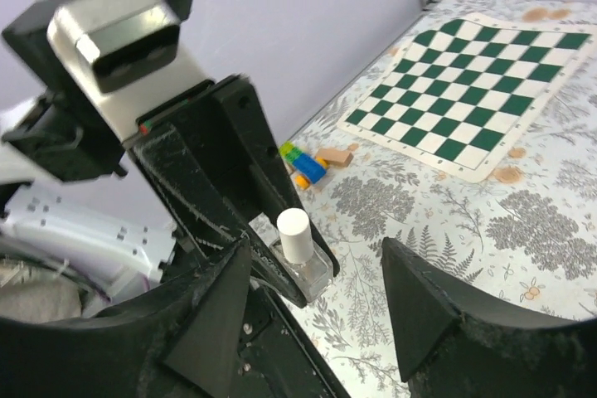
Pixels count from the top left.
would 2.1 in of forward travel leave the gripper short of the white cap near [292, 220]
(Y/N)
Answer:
N
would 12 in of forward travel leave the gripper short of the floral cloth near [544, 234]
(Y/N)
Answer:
N
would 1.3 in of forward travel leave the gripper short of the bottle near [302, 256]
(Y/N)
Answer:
N
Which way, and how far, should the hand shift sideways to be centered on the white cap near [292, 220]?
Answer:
0.4 in left
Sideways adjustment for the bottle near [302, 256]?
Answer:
0.3 in left
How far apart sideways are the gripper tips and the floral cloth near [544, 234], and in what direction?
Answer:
10.5 in right
